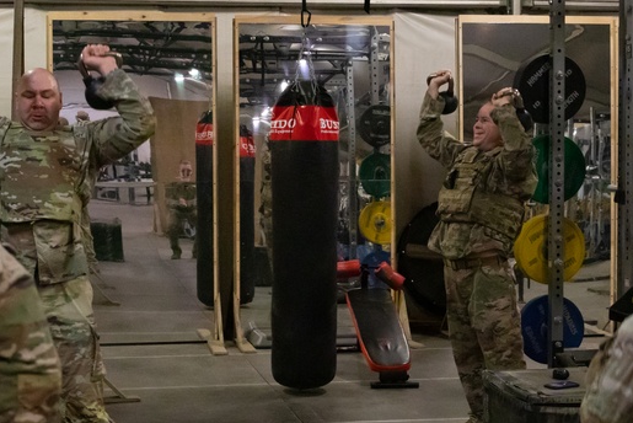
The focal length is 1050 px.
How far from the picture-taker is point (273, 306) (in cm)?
621

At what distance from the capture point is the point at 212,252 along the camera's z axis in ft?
26.8

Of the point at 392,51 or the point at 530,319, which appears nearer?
the point at 530,319

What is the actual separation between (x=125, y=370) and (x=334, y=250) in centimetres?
201

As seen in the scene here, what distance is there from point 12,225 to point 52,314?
1.31 feet

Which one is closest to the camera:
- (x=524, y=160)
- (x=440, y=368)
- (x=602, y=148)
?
(x=524, y=160)

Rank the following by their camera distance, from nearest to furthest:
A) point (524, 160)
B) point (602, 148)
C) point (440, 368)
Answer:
point (524, 160), point (440, 368), point (602, 148)

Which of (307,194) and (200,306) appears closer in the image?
(307,194)

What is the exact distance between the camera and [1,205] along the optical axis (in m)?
4.20

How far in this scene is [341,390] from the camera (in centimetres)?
669

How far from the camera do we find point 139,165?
828cm

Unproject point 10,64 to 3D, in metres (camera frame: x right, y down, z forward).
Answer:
(-2.40, -1.15, 8.09)

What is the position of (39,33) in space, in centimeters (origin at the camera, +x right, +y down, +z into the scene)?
(-214, -138, 800)

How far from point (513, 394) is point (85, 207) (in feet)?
6.45

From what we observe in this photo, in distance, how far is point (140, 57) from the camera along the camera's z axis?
813 centimetres

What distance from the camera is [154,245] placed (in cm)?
822

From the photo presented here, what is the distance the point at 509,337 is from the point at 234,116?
3.64 m

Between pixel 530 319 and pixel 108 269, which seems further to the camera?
pixel 108 269

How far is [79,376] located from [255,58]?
15.0 feet

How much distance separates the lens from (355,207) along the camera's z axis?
8.51 metres

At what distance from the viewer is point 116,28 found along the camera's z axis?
8068mm

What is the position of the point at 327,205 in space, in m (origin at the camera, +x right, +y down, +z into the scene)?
(0.06, -0.03, 6.06)

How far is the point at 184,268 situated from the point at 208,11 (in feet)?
6.81
